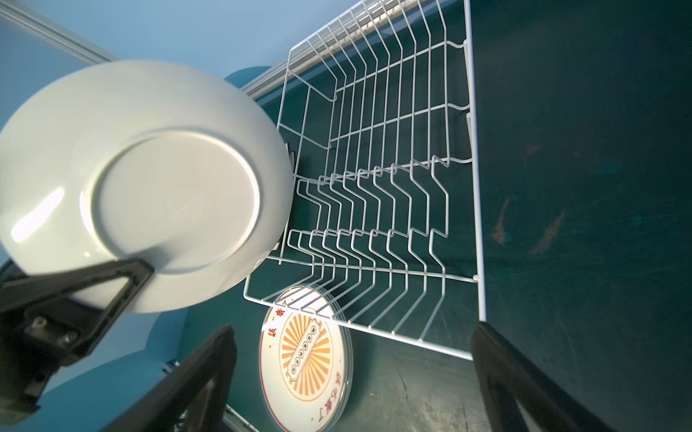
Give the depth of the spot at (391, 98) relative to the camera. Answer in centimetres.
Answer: 43.1
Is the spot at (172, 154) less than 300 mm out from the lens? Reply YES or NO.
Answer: YES
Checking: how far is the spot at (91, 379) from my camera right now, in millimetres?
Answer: 589
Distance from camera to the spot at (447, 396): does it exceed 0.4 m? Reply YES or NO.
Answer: NO
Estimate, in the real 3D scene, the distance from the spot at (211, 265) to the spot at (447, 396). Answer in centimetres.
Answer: 29.3
